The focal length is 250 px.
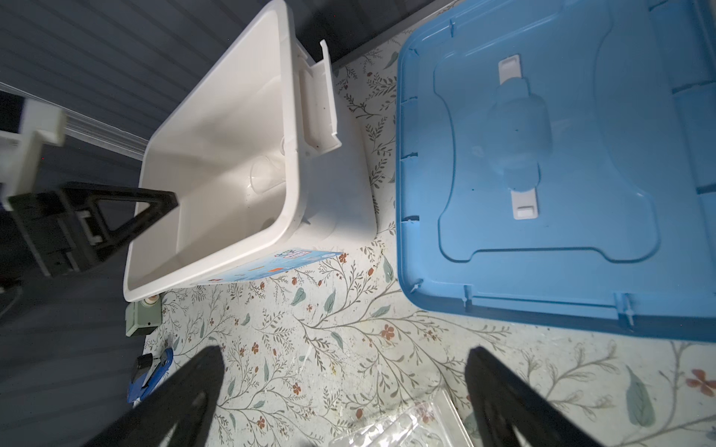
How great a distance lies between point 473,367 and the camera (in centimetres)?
9.1

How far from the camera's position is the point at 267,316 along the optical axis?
0.41 meters

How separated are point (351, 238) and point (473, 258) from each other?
0.410 feet

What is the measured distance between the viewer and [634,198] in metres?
0.19

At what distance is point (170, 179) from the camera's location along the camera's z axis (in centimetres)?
40.7

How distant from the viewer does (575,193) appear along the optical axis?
0.703ft

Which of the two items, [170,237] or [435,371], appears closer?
[435,371]

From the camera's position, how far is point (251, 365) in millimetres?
408

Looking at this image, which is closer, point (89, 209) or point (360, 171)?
point (89, 209)

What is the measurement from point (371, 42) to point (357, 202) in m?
0.29

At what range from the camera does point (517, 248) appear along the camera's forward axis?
0.23 metres

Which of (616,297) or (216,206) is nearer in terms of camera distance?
(616,297)

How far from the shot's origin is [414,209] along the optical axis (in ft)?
0.97

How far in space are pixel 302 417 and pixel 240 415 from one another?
0.443ft

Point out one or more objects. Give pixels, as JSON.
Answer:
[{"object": "clear rack", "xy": [395, 429]}]

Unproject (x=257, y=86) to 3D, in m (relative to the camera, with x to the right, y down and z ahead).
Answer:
(-0.112, -0.157, 0.321)

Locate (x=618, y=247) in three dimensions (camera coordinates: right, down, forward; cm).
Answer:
(21.2, 2.2, 19.4)

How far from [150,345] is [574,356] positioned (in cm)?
82.2
